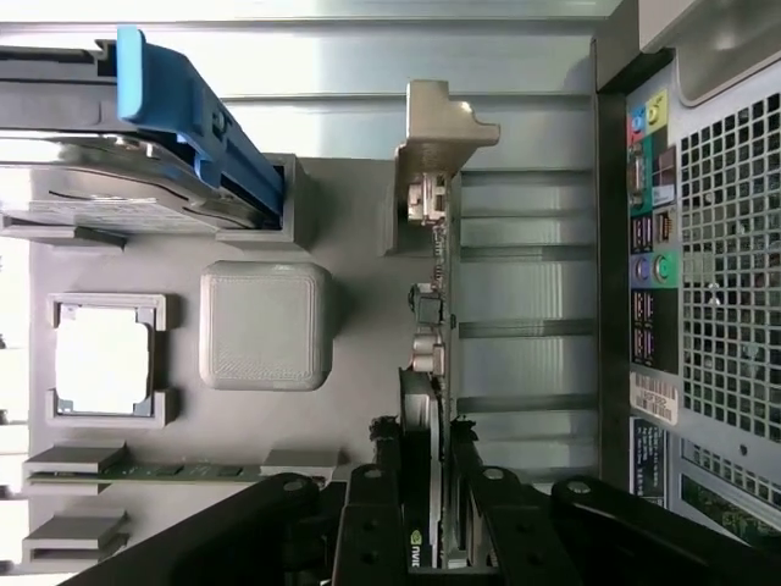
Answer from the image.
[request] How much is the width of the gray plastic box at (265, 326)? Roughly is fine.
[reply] 29 millimeters
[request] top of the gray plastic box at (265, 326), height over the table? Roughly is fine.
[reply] 143 millimeters
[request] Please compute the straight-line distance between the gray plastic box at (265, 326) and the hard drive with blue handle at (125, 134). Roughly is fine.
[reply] 48 millimeters
